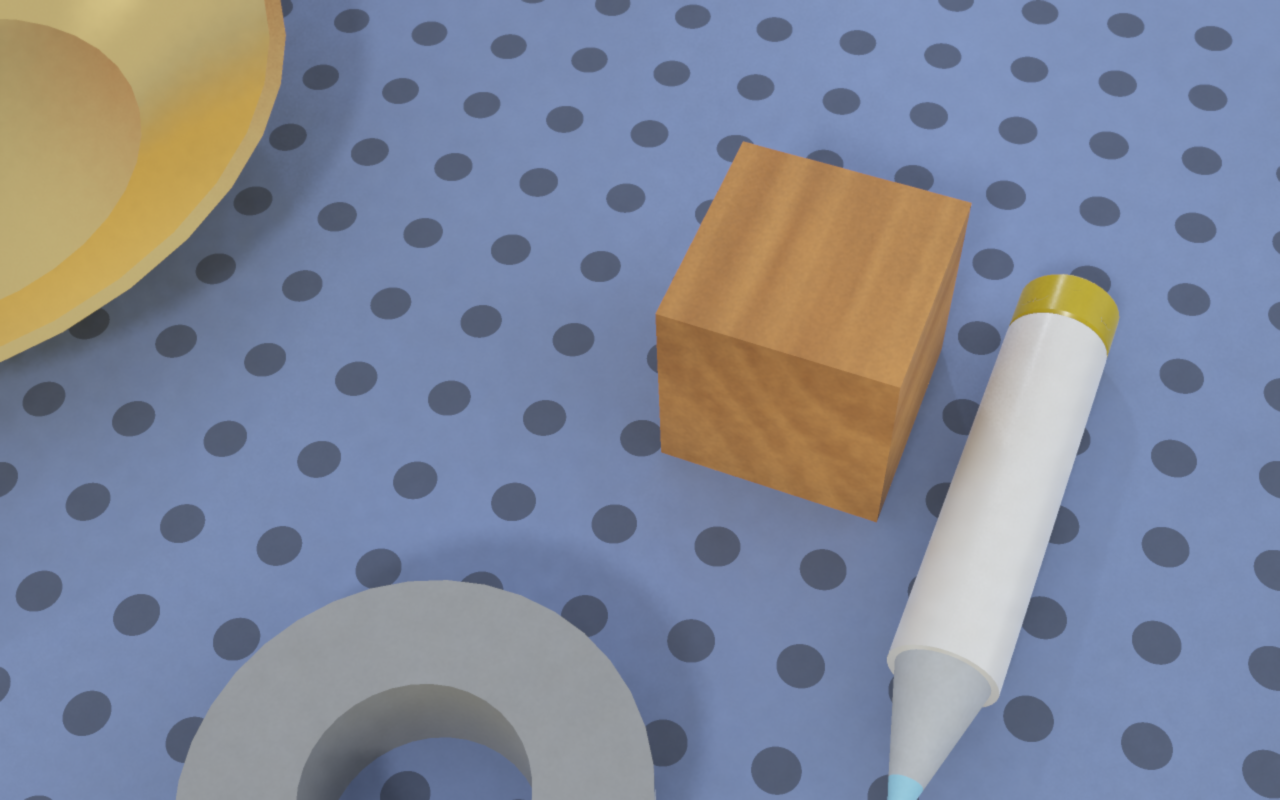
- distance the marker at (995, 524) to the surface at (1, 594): 158 millimetres
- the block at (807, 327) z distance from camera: 231 millimetres
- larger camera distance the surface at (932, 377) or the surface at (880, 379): the surface at (932, 377)
